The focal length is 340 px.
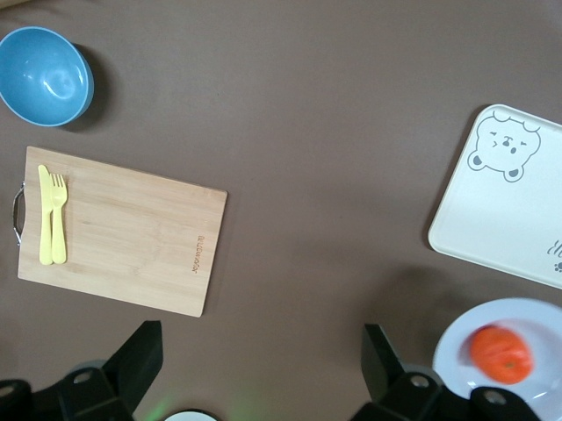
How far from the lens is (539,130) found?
1.856 ft

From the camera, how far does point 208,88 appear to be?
54.3cm

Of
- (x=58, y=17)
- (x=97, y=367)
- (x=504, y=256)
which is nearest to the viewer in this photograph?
(x=97, y=367)

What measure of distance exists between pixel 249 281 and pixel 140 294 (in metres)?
0.199

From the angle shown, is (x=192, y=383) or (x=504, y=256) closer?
(x=504, y=256)

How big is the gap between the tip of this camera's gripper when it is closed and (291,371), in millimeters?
556

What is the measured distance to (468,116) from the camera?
561 millimetres

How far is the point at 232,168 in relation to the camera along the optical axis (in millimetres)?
572

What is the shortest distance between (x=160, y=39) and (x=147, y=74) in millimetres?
57

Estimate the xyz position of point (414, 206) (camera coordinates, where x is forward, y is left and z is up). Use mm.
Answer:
(594, -229, 14)

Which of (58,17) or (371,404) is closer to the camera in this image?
(371,404)

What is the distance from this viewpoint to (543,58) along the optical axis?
1.783 ft

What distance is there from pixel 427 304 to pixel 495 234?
0.176 metres

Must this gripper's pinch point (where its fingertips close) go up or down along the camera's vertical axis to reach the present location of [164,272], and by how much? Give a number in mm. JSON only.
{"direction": "down", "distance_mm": 41}

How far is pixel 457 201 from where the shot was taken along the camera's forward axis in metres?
0.590

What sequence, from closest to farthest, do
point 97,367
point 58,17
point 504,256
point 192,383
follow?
1. point 97,367
2. point 58,17
3. point 504,256
4. point 192,383

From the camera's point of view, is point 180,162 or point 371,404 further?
point 180,162

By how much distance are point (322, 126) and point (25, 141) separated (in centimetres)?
49.1

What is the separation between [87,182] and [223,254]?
25.6cm

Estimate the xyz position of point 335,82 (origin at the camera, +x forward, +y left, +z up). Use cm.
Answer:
(54.5, -8.2, 21.3)

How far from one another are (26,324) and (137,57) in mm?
525

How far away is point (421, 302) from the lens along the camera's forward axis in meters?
0.635

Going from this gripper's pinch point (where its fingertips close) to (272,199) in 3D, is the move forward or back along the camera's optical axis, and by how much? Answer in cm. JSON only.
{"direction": "forward", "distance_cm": 42.1}

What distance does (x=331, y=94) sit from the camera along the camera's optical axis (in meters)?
0.549

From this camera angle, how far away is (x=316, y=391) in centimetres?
67.4

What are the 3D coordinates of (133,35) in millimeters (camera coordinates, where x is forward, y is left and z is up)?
(523, 234, 278)

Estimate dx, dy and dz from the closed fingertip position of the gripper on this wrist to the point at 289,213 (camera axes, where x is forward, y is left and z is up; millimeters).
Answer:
(428, -20, 64)
